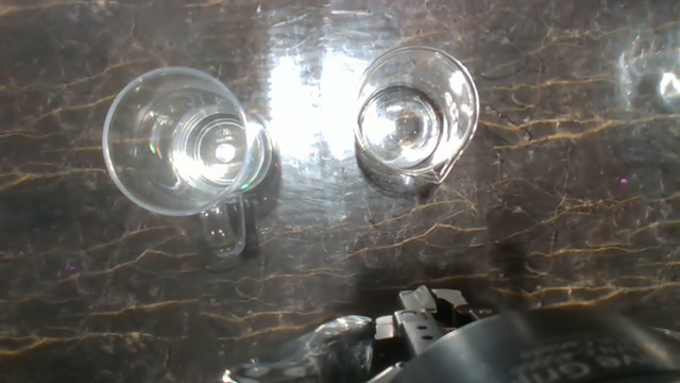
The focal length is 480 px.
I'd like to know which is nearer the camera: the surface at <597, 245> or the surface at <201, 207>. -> surface at <201, 207>
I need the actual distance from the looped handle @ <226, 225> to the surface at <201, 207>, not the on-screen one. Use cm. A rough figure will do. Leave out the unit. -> 12
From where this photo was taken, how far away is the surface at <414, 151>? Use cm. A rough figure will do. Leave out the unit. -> 42
